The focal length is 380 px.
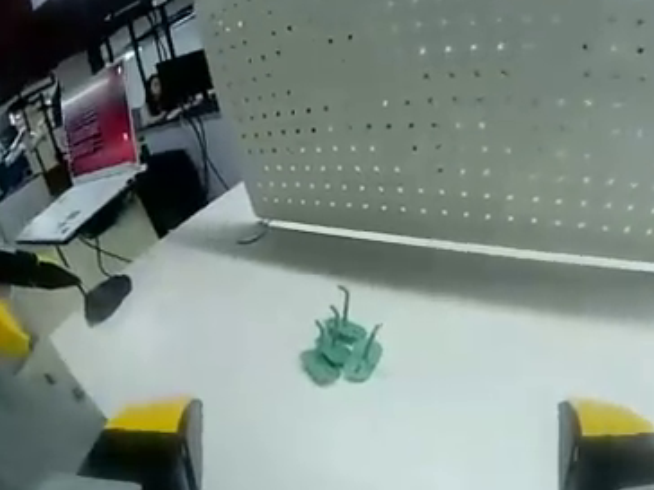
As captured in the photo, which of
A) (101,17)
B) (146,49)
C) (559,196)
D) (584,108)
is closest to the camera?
(584,108)

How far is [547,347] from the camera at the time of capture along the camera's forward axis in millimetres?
282

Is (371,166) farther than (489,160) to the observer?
Yes

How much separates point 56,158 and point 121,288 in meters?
4.807

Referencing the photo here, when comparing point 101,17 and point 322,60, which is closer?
point 322,60

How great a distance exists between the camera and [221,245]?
0.603 meters

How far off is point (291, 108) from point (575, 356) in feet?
1.359

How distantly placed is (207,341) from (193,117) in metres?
2.508

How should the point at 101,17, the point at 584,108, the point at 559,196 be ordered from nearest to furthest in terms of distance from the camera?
the point at 584,108 → the point at 559,196 → the point at 101,17

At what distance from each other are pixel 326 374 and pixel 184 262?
0.356 m

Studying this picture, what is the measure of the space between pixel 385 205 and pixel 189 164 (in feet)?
7.868

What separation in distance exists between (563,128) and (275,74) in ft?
1.096

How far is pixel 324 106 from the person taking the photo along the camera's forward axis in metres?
0.425

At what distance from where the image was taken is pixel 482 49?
0.289 m

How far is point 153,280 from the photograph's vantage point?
0.564 m

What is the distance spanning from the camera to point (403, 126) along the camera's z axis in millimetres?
382

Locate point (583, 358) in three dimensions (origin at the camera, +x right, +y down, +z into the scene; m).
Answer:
(0.212, 0.100, 0.258)

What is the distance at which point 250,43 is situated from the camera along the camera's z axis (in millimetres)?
427

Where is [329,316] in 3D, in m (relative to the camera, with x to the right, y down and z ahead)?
(0.002, 0.076, 0.398)

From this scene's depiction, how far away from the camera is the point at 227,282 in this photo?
1.653 feet

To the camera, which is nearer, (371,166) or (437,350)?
(437,350)

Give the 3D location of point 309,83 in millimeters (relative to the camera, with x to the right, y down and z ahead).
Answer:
(-23, -188, 416)

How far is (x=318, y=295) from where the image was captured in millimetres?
433
